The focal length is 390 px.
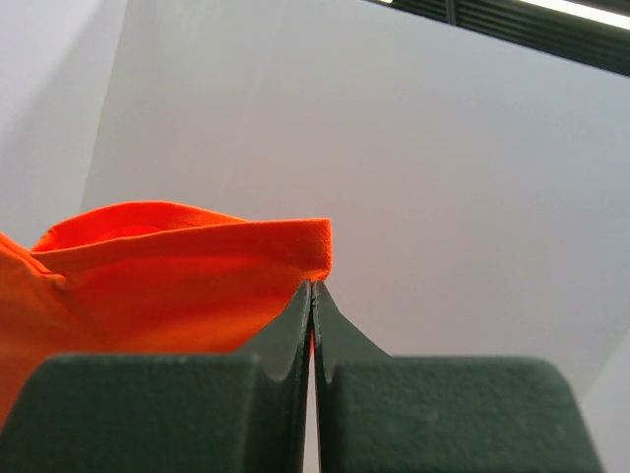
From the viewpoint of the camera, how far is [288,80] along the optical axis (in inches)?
31.69

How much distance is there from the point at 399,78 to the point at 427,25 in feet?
0.342

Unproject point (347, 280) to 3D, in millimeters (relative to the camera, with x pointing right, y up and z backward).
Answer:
(67, -81, -796)

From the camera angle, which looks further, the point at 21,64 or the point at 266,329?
the point at 21,64

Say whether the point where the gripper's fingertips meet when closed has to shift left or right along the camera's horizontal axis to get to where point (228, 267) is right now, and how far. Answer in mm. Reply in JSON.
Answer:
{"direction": "left", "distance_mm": 32}

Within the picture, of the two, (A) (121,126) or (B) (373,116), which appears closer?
(B) (373,116)

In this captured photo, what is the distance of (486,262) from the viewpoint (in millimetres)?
696

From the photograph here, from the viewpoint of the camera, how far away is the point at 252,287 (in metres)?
0.149

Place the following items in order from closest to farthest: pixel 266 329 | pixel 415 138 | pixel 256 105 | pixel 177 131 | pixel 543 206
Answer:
pixel 266 329, pixel 543 206, pixel 415 138, pixel 256 105, pixel 177 131

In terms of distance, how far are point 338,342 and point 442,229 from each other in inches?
26.56

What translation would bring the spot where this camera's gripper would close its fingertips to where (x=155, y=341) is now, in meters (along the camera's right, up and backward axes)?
(-0.063, -0.021, -0.006)

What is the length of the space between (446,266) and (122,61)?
34.78 inches

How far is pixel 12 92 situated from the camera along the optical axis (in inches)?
30.37

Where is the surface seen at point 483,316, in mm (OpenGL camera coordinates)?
(308, -139, -705)

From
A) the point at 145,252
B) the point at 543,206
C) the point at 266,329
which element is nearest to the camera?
the point at 266,329

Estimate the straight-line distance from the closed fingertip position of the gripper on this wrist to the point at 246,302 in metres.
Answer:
0.026

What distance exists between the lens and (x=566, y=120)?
63.5 cm

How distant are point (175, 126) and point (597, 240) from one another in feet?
2.893

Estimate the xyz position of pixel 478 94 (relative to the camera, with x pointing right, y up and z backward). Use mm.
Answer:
(290, 260, -680)

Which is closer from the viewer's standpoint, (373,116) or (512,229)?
(512,229)

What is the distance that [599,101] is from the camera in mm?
615

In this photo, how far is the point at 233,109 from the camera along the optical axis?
85.2 cm

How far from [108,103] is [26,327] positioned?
95.9 cm

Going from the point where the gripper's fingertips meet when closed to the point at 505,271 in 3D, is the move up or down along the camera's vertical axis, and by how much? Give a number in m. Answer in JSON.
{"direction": "down", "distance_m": 0.035}

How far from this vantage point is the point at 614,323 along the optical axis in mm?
629

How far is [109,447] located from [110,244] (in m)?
0.140

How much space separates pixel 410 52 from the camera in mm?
718
